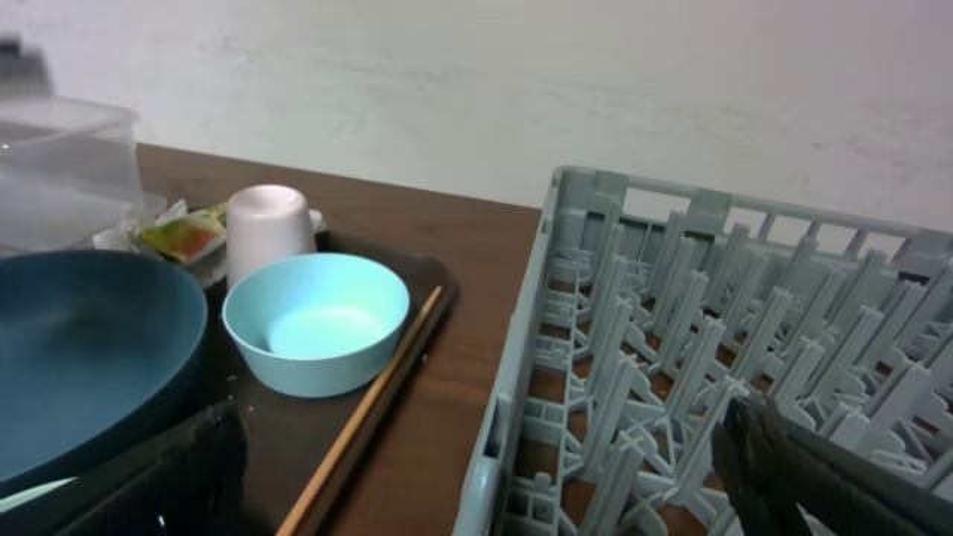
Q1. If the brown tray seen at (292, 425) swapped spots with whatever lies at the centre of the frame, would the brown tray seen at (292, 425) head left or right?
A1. right

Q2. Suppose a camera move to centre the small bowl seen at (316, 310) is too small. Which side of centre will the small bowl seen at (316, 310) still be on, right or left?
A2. left

